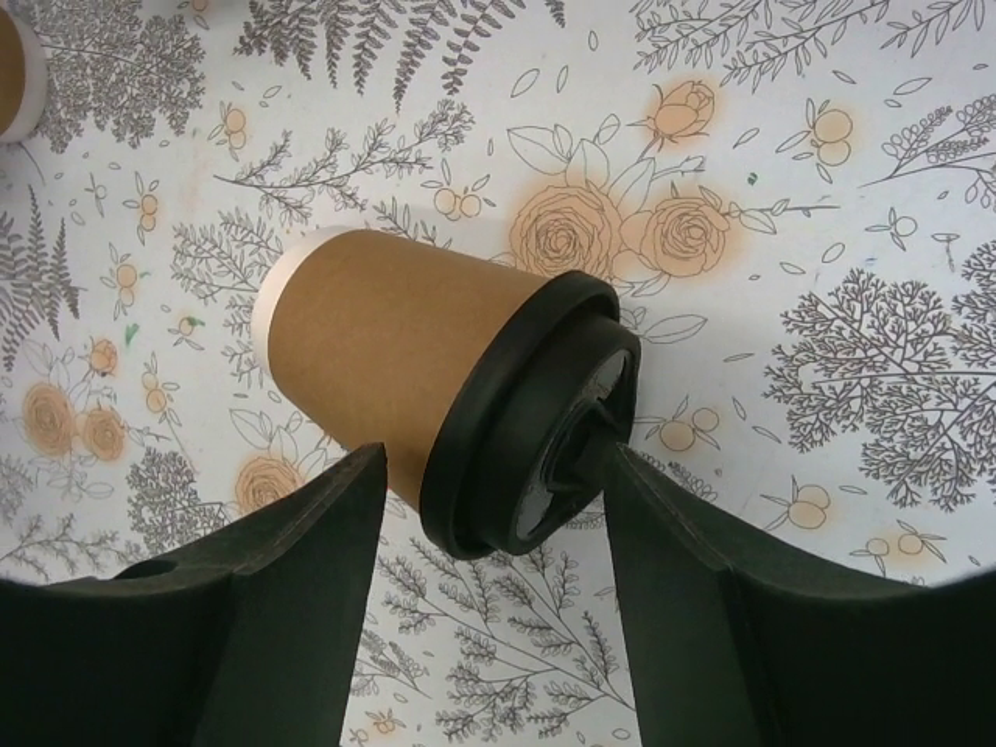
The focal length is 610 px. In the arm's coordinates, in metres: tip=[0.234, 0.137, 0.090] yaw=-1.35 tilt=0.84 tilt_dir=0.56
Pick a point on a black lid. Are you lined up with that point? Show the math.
Black lid: pixel (540, 411)
Going straight down, the gripper lands at: (492, 458)
Offset right in the image: about 0.013 m
Offset up in the image: about 0.012 m
Image right, in the arm's axes = (cos(yaw), sin(yaw)) = (cos(-1.35), sin(-1.35)) = (0.219, -0.976)
Image up, in the arm's axes = (-sin(yaw), cos(yaw)) = (0.976, 0.219)
Move = offset right * image right + offset up * image up = 0.013 * (0.219, -0.976) + 0.012 * (0.976, 0.219) = (0.015, -0.010) m
Goal = tip + move = (0.234, 0.137) + (0.015, -0.010) = (0.249, 0.127) m
Length of the move = sqrt(0.015^2 + (-0.010)^2) = 0.018 m
Lined up (within 0.02 m)? 0.018 < 0.02, so yes
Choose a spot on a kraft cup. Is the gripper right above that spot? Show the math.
Kraft cup: pixel (489, 372)
Going straight down, the gripper lands at: (492, 458)
Offset right in the image: about 0.002 m
Offset up in the image: about 0.021 m
Image right, in the arm's axes = (cos(yaw), sin(yaw)) = (cos(-1.35), sin(-1.35)) = (0.219, -0.976)
Image up, in the arm's axes = (-sin(yaw), cos(yaw)) = (0.976, 0.219)
Move = offset right * image right + offset up * image up = 0.002 * (0.219, -0.976) + 0.021 * (0.976, 0.219) = (0.021, 0.003) m
Goal = tip + move = (0.234, 0.137) + (0.021, 0.003) = (0.255, 0.140) m
Length of the move = sqrt(0.021^2 + 0.003^2) = 0.021 m
Lined up (within 0.02 m)? 0.021 >= 0.02, so no
